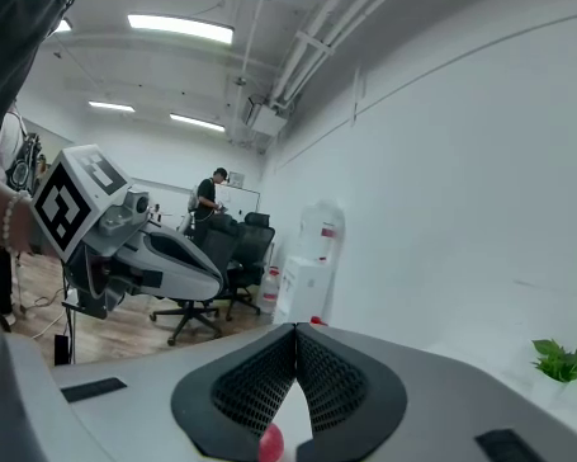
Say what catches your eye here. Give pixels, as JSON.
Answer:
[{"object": "apple", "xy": [270, 444]}]

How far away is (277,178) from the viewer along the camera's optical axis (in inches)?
134.92

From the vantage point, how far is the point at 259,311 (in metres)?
2.03

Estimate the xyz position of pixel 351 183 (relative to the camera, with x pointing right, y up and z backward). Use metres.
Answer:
(0.472, 0.358, -1.360)

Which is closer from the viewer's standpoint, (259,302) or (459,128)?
(459,128)

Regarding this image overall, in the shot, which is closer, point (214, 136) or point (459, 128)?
point (459, 128)

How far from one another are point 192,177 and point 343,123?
4075 millimetres

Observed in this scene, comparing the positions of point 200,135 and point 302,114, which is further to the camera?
point 200,135

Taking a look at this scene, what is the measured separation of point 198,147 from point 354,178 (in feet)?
14.73

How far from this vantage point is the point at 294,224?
7.444 feet

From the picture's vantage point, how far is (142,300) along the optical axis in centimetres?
173.7

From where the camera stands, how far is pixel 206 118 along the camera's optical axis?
386.0 cm

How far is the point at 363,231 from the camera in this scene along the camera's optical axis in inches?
45.92

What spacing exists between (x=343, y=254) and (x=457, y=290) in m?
0.80

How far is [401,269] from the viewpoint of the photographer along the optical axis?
2.803ft

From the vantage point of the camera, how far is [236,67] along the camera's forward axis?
7.906ft

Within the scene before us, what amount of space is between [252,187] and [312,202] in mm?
3330

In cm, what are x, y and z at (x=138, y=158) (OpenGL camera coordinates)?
(-377.1, 179.4, -400.2)
